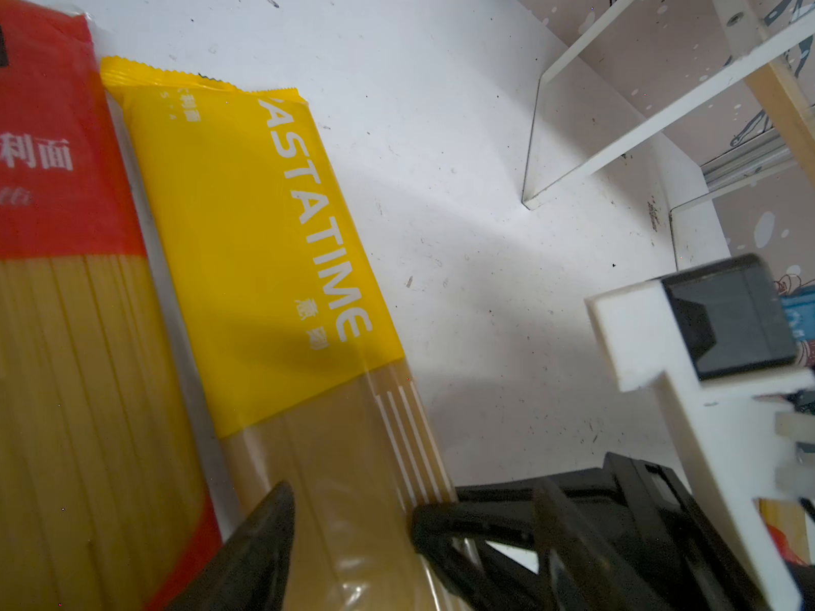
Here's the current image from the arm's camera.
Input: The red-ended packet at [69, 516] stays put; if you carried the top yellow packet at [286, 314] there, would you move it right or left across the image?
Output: left
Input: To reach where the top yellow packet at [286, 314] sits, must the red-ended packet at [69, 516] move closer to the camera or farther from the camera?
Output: farther
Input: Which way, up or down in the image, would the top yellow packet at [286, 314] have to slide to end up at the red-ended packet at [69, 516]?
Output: down
